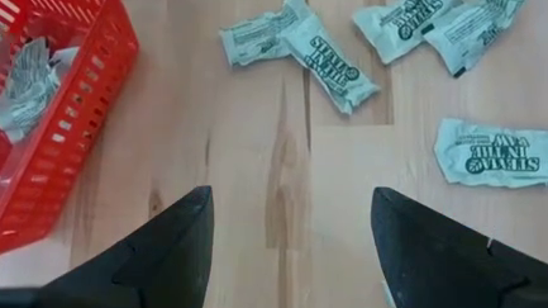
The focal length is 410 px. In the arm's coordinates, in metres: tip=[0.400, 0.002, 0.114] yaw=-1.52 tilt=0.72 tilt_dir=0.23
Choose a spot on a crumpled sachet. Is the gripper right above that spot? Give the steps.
Crumpled sachet: pixel (27, 91)
Spot straight below the gripper: (309, 242)
Error right in the image ≈ -0.156 m
Error up in the image ≈ 0.082 m
Image right, in the arm's axes = (cos(yaw), sin(yaw)) = (cos(-1.52), sin(-1.52)) = (0.051, -0.999)
Image up, in the arm's axes = (-sin(yaw), cos(yaw)) = (0.999, 0.051)
Move = error right × image right + error up × image up = -0.156 × (0.051, -0.999) + 0.082 × (0.999, 0.051) = (0.074, 0.160) m
Target = tip + move = (0.400, 0.002) + (0.074, 0.160) = (0.474, 0.162) m
Distance to move = √(0.074² + 0.160²) = 0.176 m
Lined up (within 0.02 m)? 0.176 ≥ 0.02, so no
